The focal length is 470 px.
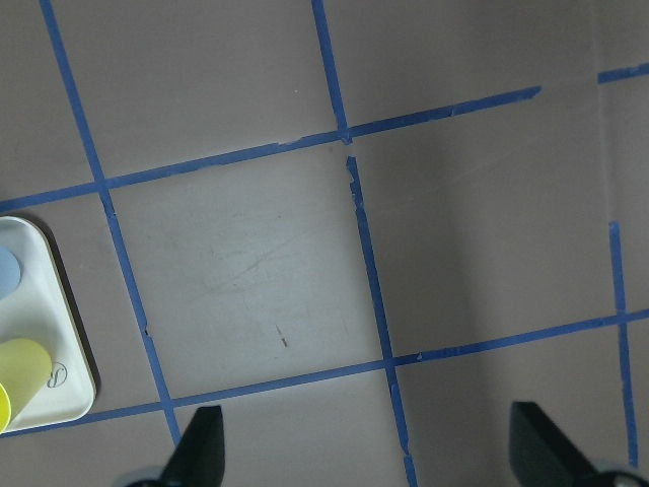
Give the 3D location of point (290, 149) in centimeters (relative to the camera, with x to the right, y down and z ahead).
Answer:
(-3.5, -9.1, 44.7)

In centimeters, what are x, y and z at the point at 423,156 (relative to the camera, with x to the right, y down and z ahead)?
(9.1, -8.4, 44.8)

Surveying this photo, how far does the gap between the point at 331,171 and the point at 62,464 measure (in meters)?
0.439

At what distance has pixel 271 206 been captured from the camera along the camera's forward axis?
18.07 inches

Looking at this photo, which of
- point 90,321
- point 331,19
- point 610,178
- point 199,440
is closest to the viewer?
point 199,440

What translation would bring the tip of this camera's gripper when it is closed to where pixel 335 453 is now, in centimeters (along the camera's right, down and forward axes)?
(-0.4, 17.0, 35.6)

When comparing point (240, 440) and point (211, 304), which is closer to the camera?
point (211, 304)

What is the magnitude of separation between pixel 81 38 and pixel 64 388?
0.352 meters

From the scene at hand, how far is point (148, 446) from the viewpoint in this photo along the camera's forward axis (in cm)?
51.6

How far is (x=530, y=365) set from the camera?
492 millimetres

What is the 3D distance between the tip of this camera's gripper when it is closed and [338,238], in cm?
31.2

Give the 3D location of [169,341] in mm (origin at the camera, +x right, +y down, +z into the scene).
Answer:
(-164, 100, 490)

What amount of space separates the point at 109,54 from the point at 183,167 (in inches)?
4.73

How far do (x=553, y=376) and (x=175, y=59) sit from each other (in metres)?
0.491

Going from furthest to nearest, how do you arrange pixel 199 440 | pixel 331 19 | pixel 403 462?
pixel 403 462 > pixel 331 19 > pixel 199 440

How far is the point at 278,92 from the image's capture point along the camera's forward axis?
17.18 inches

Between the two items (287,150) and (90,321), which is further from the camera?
(90,321)

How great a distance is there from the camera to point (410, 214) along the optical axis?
0.459m

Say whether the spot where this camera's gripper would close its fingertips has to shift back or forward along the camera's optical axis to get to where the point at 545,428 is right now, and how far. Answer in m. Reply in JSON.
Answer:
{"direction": "back", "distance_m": 0.034}

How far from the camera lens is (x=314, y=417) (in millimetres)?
507

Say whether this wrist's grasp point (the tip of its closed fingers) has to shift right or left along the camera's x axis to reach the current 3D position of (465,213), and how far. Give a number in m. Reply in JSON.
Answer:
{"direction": "right", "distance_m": 0.123}

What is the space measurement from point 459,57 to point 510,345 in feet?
0.950

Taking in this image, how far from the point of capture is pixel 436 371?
49.4cm

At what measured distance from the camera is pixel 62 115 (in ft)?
1.450

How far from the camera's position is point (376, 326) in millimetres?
484

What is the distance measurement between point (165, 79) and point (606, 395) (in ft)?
1.800
